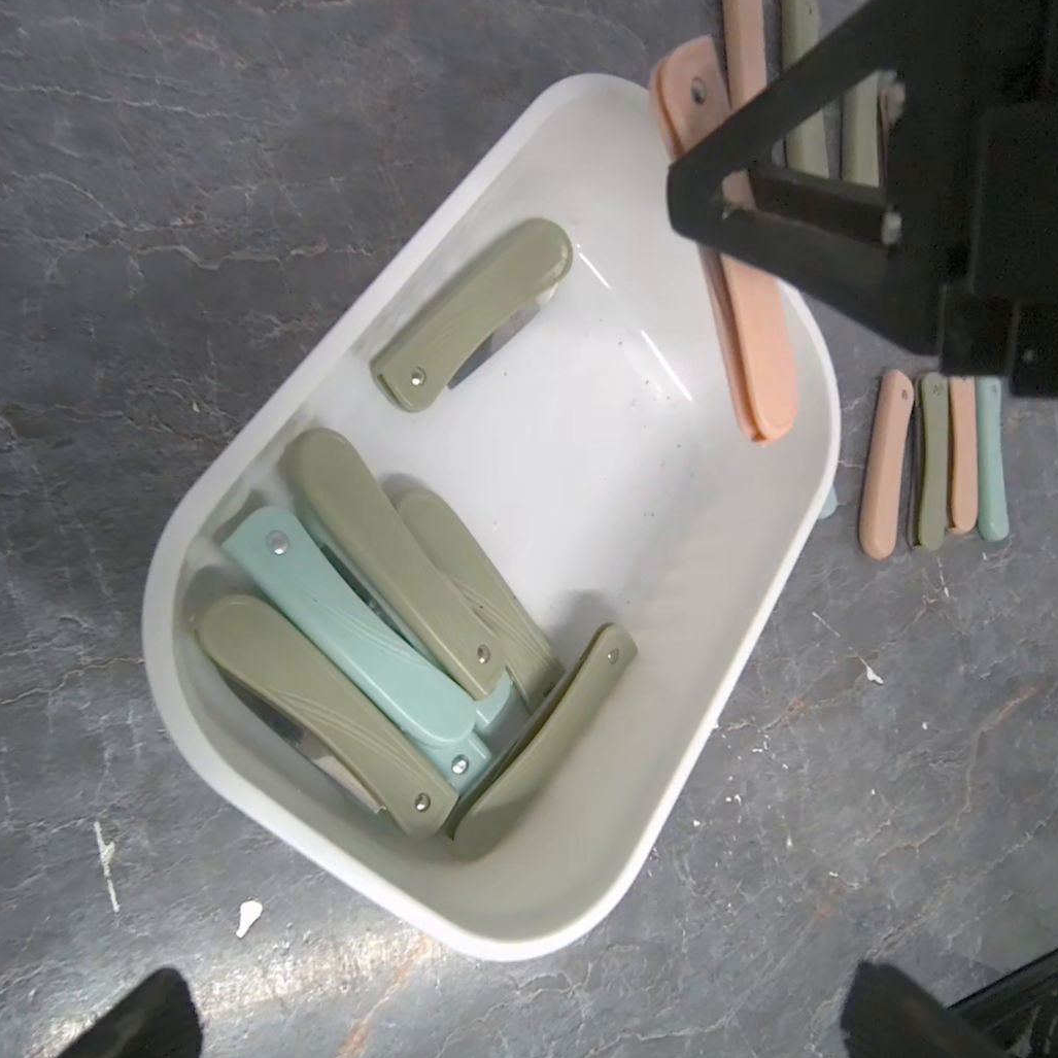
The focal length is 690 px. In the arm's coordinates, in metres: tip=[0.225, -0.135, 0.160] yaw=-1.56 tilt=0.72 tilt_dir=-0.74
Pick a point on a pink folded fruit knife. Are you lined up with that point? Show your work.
Pink folded fruit knife: pixel (755, 346)
Going straight down, the gripper lands at: (335, 835)
Offset right in the image ~ 0.107 m
Offset up in the image ~ 0.121 m
Image right, in the arm's axes = (cos(yaw), sin(yaw)) = (cos(-1.56), sin(-1.56)) = (0.011, -1.000)
Image up, in the arm's axes = (-sin(yaw), cos(yaw)) = (1.000, 0.011)
Move = offset right * image right + offset up * image up = 0.107 * (0.011, -1.000) + 0.121 * (1.000, 0.011) = (0.122, -0.106) m
Target = tip + move = (0.225, -0.135) + (0.122, -0.106) = (0.347, -0.241) m
Distance to move = sqrt(0.122**2 + (-0.106)**2) = 0.162 m
Lined up (within 0.02 m)? 0.162 >= 0.02, so no
